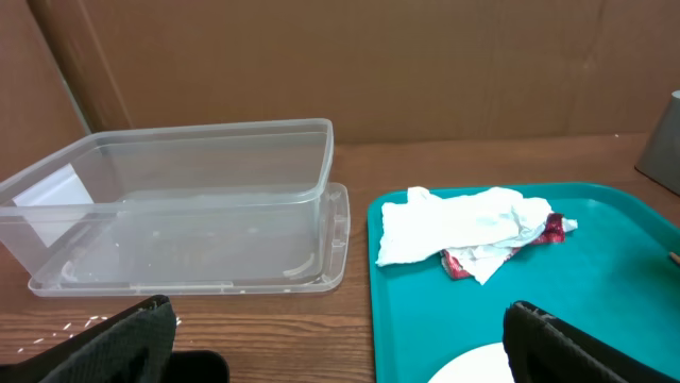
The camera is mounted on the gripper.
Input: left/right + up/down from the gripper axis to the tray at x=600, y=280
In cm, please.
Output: It's 23.0 centimeters right and 13.1 centimeters down in the gripper's frame.
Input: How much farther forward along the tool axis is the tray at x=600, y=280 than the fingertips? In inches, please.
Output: About 6.6 inches.
